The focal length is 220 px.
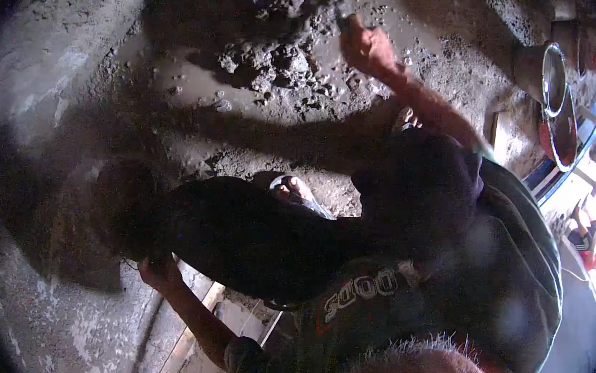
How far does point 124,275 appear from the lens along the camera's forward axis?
49.9cm

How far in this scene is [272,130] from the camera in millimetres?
567

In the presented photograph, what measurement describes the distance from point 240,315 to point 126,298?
0.669 m

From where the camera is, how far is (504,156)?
0.586m

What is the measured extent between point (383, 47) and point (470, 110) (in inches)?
17.31

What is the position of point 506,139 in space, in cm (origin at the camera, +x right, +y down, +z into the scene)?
(77.8, -17.7, 53.5)

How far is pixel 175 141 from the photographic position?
58.2 centimetres

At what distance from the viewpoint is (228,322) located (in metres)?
0.910

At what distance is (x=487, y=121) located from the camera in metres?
0.511

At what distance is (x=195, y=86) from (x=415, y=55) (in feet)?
1.853

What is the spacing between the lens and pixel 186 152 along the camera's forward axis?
60.6cm

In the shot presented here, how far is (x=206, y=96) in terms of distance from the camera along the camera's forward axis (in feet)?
1.657

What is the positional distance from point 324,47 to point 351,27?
15.6 centimetres

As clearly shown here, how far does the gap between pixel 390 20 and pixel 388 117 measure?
0.839 ft

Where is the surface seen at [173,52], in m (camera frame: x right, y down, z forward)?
(-0.324, -0.345, 0.428)

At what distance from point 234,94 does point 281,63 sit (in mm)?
148

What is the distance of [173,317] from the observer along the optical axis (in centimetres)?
61.3

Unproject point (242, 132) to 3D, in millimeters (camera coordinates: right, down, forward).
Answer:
(-149, -143, 571)
